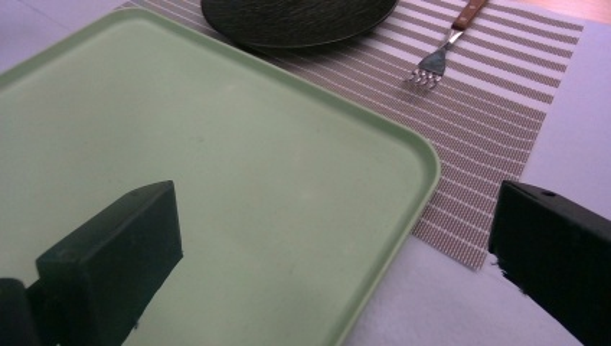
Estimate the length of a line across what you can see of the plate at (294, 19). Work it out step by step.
Physical size ≈ 16.2 cm
Edge pixels: (209, 23), (379, 23)
Size in the image = 379 - 209 = 170 px
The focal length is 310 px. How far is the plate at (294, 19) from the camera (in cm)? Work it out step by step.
Distance = focal length * physical size / size in the image = 310 * 16.2 / 170 = 29.5 cm
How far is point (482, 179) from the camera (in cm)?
21.4
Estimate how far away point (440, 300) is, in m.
0.175
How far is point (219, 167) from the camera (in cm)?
23.1
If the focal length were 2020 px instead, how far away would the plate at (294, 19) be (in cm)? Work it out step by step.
Distance = focal length * physical size / size in the image = 2020 * 16.2 / 170 = 192.5 cm
